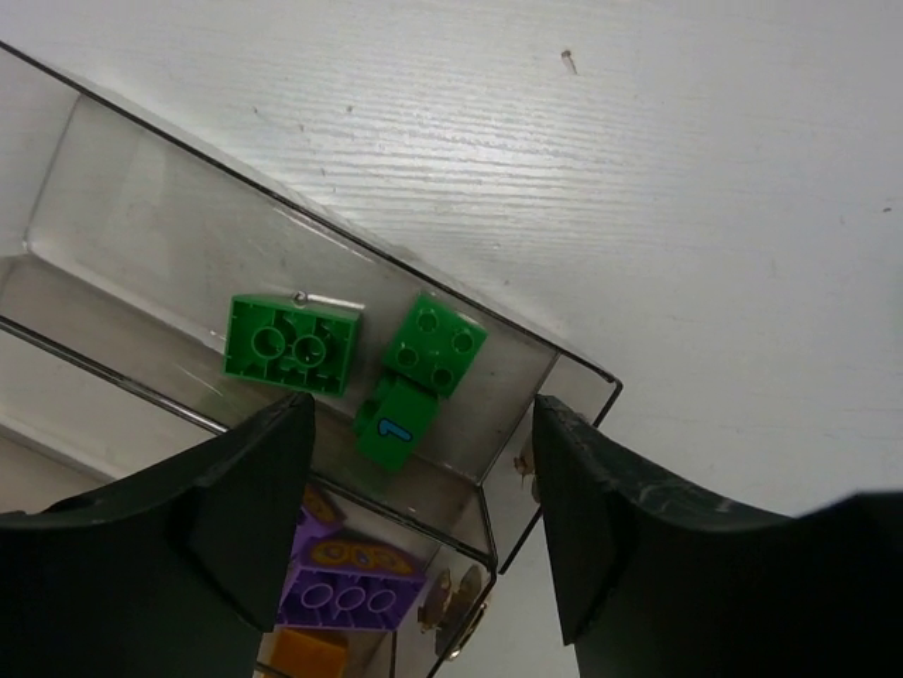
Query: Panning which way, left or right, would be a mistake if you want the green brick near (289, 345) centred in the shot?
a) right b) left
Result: a
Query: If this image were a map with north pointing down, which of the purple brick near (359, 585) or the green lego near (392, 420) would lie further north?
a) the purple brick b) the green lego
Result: a
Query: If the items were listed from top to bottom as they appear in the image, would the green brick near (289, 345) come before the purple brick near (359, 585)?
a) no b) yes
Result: b
